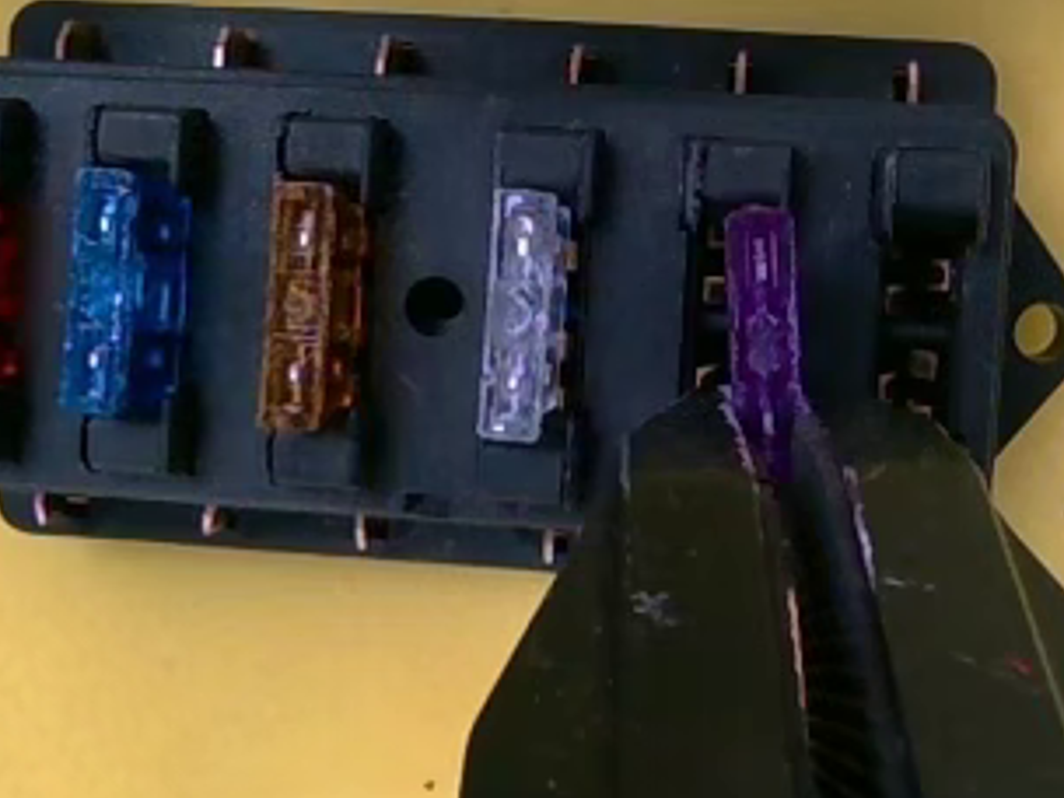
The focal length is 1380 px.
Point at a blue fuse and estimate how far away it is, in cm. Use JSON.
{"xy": [124, 292], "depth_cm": 11.4}
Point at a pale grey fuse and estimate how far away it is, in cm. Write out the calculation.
Location: (530, 316)
Endpoints: (516, 444), (535, 189)
Size in pixels = √((535 − 516)² + (444 − 189)²) = 256 px
Actual size ≈ 2.1 cm
Distance from the camera = focal length × actual size / size in pixels = 1380 × 2.1 / 256 = 11.3 cm
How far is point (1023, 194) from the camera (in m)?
0.135
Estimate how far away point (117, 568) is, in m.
0.143
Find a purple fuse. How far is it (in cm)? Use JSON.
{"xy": [757, 351], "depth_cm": 10.6}
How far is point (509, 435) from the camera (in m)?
0.113
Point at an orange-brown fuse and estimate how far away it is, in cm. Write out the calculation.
Location: (299, 306)
Endpoints: (308, 433), (321, 182)
Size in pixels = √((321 − 308)² + (433 − 182)²) = 251 px
Actual size ≈ 2.1 cm
Distance from the camera = focal length × actual size / size in pixels = 1380 × 2.1 / 251 = 11.5 cm
